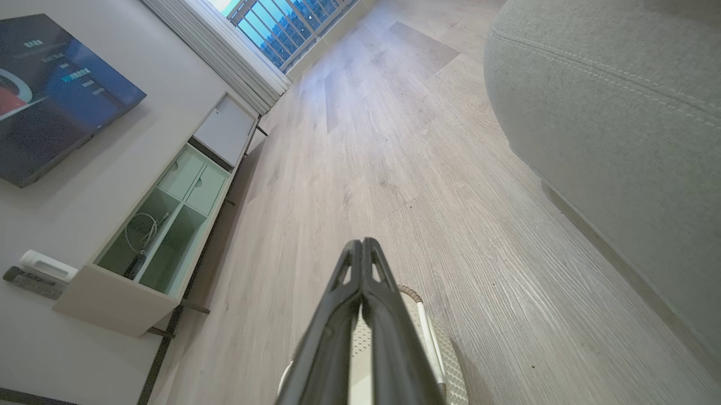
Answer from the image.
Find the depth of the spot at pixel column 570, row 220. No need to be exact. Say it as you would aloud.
fifty-one centimetres
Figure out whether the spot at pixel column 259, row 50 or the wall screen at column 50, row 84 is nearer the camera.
the wall screen at column 50, row 84
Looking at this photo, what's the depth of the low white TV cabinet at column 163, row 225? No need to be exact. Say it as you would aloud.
one hundred forty-two centimetres
